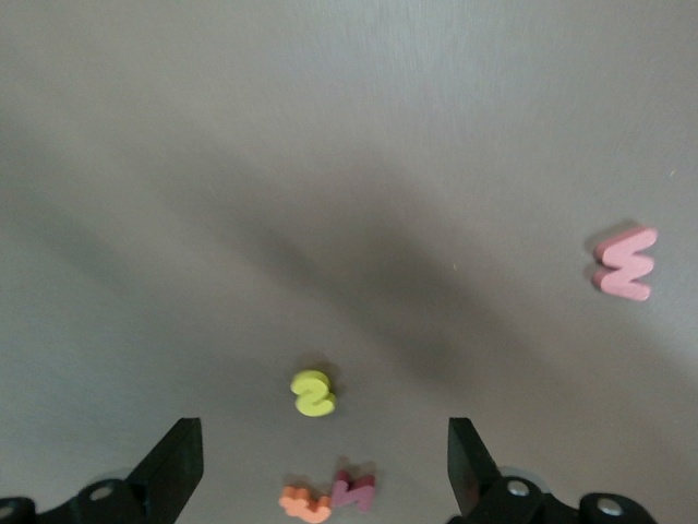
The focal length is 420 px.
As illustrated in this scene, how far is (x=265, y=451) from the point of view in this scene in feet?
0.827

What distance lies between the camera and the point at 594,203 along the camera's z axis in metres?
0.194

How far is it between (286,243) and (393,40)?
0.102 metres

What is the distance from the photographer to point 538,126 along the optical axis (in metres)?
0.184

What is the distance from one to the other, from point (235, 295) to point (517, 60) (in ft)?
0.557

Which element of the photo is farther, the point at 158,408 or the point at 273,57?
the point at 158,408

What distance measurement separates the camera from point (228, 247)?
20.9 cm

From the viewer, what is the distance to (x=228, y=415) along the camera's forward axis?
0.801 ft

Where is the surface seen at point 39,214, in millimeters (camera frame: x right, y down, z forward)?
(-155, -26, 208)

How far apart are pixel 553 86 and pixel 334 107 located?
94 millimetres

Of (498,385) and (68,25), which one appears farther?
(498,385)

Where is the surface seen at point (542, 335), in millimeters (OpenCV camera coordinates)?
(98, 36, 218)

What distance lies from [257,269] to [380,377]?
8.8 centimetres

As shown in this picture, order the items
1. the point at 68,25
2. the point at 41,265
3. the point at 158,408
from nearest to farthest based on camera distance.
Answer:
the point at 68,25, the point at 41,265, the point at 158,408

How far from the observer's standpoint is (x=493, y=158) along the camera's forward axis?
18.9 centimetres

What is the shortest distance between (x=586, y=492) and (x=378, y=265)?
19.1cm

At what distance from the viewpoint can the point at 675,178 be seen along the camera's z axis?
0.188 m

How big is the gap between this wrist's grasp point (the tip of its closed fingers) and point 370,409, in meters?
0.079

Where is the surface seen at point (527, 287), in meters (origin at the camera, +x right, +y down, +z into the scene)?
(0.087, 0.010, 0.209)

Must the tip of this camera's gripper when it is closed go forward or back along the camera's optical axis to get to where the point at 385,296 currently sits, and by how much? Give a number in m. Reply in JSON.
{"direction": "forward", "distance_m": 0.050}

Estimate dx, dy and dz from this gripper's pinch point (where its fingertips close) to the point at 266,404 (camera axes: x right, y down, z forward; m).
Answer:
(-0.038, 0.016, 0.076)

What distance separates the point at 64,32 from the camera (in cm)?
18.0

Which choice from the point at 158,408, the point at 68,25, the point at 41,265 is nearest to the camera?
the point at 68,25

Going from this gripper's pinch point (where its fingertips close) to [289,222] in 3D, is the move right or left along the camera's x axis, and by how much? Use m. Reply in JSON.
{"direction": "left", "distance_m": 0.020}

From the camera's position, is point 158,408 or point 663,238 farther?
point 158,408

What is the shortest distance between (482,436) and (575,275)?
0.105 m

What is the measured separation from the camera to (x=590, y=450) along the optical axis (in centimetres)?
24.1
